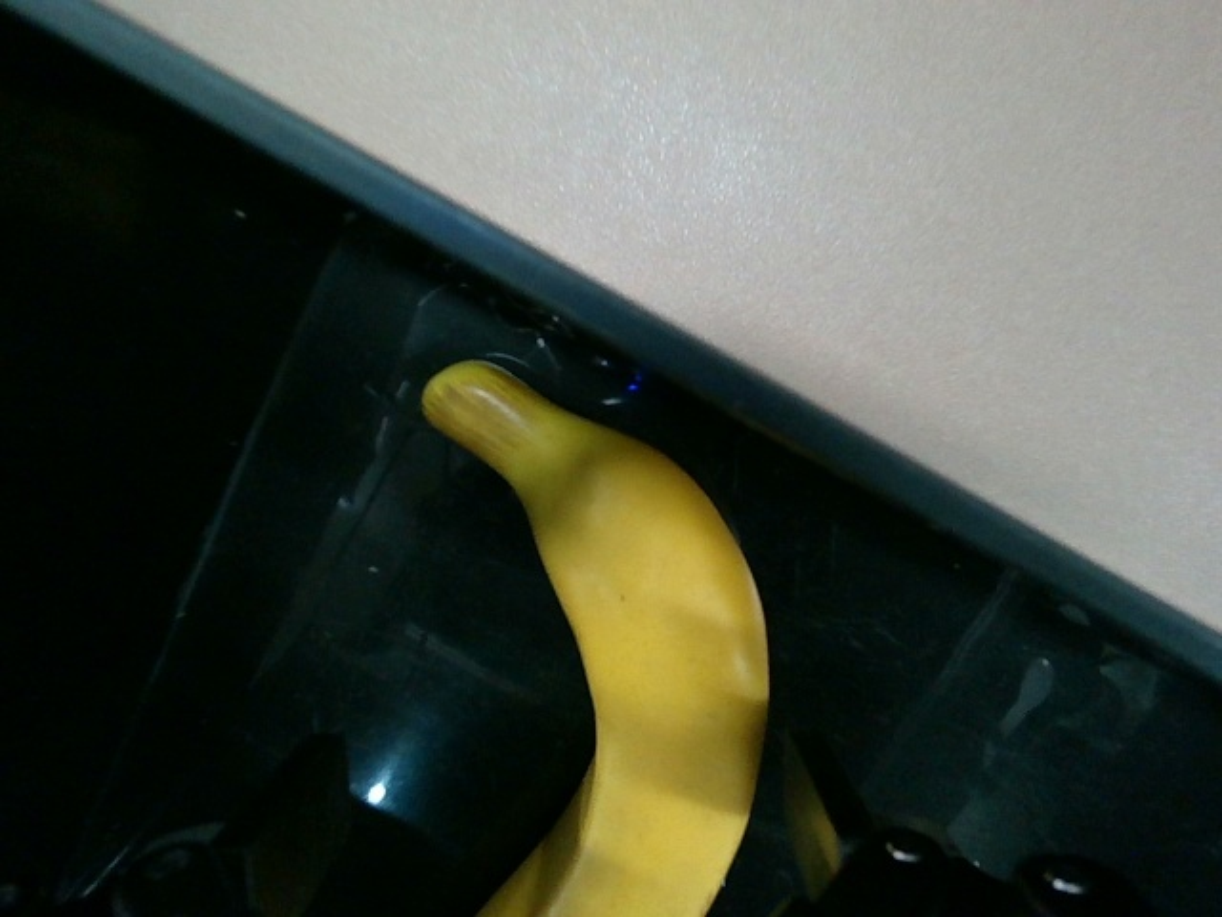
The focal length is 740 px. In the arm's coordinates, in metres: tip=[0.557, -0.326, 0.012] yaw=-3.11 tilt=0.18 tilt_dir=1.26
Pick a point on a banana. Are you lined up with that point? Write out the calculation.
Banana: at (646, 568)
Going straight down, the gripper lands at: (577, 712)
Error right in the image: about 0.018 m
Error up in the image: about 0.050 m
Image right, in the arm's axes = (cos(yaw), sin(yaw)) = (cos(-3.11), sin(-3.11)) = (-1.000, -0.032)
Image up, in the arm's axes = (-sin(yaw), cos(yaw)) = (0.032, -1.000)
Move = error right * image right + error up * image up = 0.018 * (-1.000, -0.032) + 0.050 * (0.032, -1.000) = (-0.016, -0.051) m
New position = tip + move = (0.557, -0.326) + (-0.016, -0.051) = (0.541, -0.377) m
Distance to move = sqrt((-0.016)^2 + (-0.051)^2) = 0.053 m
Lined up (within 0.02 m)? 0.053 >= 0.02, so no
